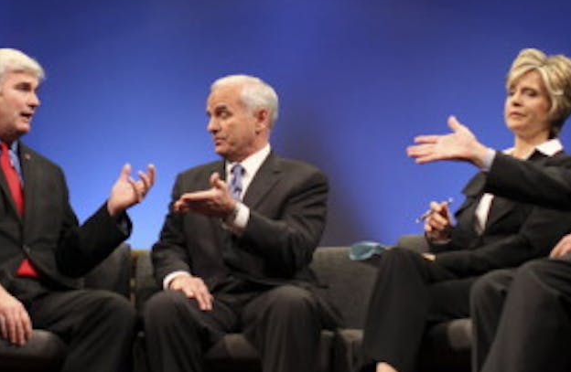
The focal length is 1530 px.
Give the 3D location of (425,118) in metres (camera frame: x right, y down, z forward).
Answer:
(0.50, -0.24, 5.55)

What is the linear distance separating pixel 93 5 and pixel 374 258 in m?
1.86

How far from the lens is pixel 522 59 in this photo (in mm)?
4358

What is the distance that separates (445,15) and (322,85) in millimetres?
512

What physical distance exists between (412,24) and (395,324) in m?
2.01

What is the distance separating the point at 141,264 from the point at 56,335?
60 centimetres

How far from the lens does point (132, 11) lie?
18.8ft

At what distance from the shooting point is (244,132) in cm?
448

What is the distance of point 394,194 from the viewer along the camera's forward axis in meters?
5.55

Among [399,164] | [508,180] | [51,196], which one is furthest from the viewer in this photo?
[399,164]

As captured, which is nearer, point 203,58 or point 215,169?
point 215,169

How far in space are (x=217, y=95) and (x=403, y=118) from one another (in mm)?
1226

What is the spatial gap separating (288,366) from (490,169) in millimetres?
714

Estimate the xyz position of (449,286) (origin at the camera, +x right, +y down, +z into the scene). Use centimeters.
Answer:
(43, 26, 402)

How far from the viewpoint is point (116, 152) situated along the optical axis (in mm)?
5671

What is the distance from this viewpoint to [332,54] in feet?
18.5

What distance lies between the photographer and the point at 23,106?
4417 millimetres

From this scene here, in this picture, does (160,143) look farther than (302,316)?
Yes

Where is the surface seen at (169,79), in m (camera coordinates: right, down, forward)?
(-0.43, -0.39, 5.69)

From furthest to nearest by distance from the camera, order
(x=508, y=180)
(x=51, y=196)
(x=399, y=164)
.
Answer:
(x=399, y=164)
(x=51, y=196)
(x=508, y=180)

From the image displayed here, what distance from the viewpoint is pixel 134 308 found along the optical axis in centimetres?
409

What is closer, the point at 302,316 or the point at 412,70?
the point at 302,316

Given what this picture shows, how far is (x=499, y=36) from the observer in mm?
5508
